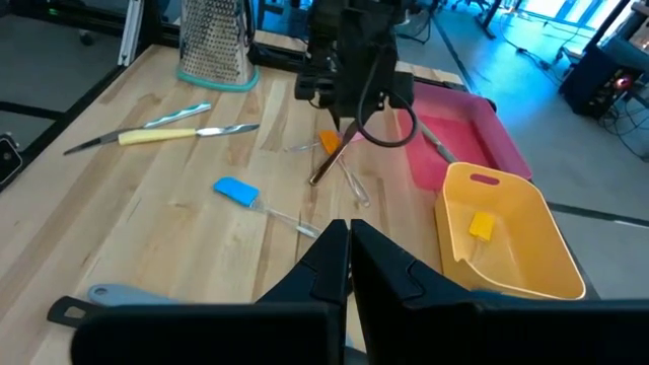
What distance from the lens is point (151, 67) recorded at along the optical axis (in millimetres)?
643

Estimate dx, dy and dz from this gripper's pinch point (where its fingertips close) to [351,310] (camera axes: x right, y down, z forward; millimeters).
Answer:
(23, 131, 271)

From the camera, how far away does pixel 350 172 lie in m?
0.55

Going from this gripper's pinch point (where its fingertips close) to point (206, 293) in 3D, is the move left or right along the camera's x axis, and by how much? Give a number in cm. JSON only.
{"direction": "left", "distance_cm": 13.7}

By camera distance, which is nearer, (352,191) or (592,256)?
(352,191)

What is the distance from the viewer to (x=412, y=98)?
1.625 feet

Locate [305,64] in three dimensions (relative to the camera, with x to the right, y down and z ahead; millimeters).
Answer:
(-37, -260, 737)

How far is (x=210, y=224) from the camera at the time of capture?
16.60 inches

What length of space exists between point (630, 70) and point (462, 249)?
3.23 m

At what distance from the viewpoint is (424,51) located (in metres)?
3.29

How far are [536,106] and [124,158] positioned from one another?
3.36 meters

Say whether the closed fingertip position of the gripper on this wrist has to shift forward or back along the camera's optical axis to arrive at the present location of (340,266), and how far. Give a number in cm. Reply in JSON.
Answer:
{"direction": "back", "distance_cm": 3.7}

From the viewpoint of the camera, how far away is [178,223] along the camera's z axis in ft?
1.36

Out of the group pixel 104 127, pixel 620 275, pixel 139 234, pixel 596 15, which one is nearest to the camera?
pixel 139 234

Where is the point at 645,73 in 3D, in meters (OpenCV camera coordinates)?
(2.588, -0.857, 2.623)

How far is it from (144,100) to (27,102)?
5.949ft

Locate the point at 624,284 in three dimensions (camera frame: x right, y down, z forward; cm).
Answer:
(155.5, 53.4, 168.4)

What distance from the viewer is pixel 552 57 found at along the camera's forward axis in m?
3.67

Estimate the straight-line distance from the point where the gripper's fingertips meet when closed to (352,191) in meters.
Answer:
0.41

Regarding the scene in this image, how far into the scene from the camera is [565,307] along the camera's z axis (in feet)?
0.12

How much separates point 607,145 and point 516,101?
78.0cm

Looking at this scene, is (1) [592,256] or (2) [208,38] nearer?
(2) [208,38]

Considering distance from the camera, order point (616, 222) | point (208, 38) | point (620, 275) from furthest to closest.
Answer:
point (616, 222) → point (620, 275) → point (208, 38)

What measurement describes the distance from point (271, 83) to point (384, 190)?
1.113 ft

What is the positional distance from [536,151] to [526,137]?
163 millimetres

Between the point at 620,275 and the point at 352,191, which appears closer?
the point at 352,191

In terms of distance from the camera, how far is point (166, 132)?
20.12 inches
